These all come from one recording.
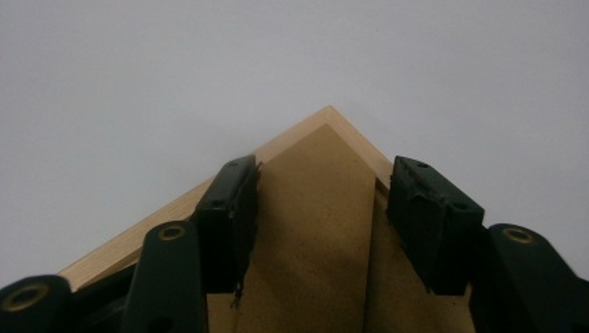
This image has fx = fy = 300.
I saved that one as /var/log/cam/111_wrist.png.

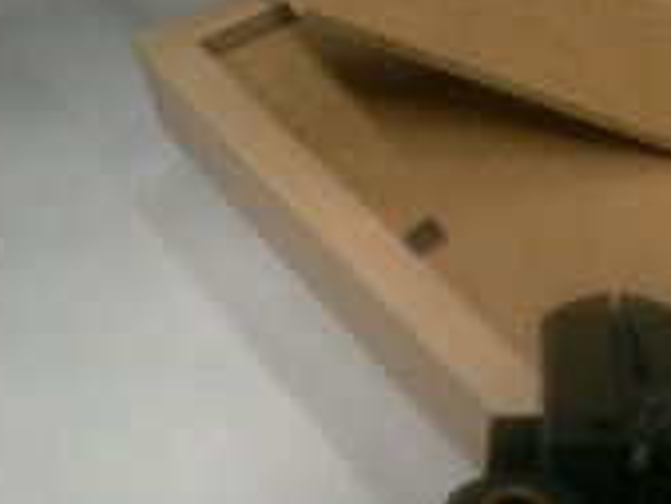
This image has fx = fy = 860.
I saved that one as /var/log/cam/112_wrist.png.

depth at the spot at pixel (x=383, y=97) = 6 inches
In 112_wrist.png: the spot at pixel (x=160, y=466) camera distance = 6 inches
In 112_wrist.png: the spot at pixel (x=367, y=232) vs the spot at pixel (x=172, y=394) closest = the spot at pixel (x=367, y=232)
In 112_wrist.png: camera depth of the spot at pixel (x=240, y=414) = 6 inches
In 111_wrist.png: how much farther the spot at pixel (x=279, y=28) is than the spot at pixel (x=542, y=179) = 2 inches
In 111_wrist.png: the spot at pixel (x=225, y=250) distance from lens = 3 inches
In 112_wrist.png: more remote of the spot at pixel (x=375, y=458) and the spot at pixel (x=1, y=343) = the spot at pixel (x=1, y=343)
